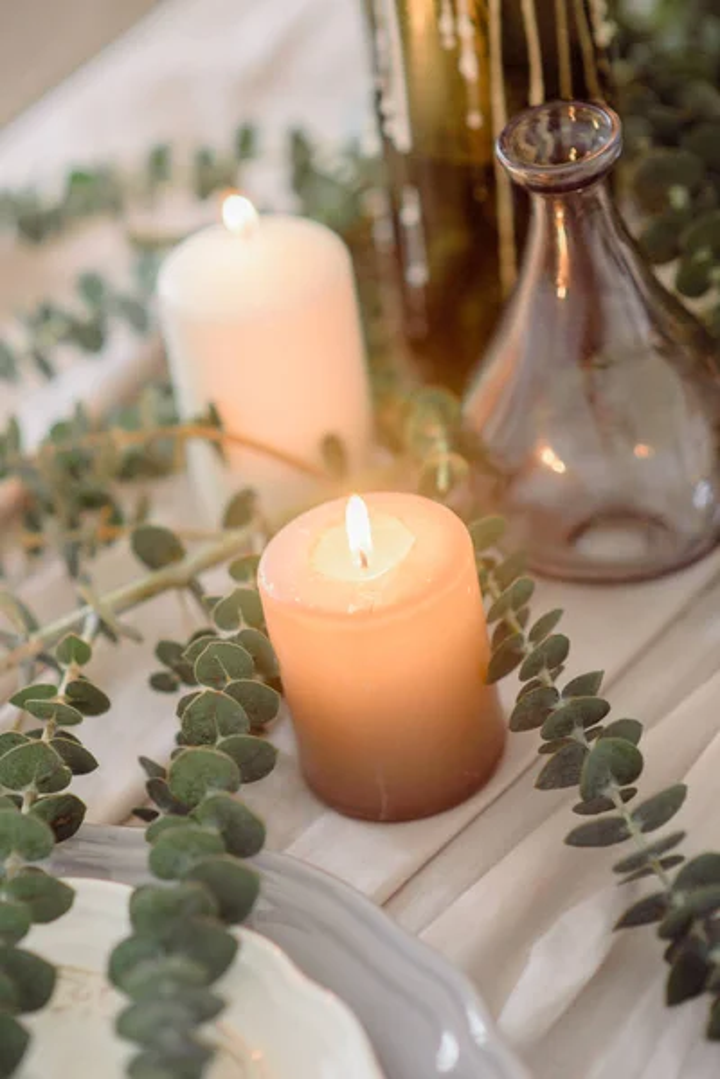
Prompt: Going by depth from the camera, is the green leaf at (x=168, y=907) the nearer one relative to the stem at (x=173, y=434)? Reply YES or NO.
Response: YES.

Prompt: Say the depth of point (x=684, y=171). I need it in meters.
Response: Roughly 0.753 meters.

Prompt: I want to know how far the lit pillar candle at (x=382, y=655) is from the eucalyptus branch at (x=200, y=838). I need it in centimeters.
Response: Roughly 8.0 centimeters.

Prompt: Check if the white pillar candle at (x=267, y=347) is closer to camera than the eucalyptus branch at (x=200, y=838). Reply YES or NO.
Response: NO.

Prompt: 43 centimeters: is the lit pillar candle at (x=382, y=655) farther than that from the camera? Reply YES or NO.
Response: YES.

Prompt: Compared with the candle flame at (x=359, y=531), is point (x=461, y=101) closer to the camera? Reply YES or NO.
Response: NO.

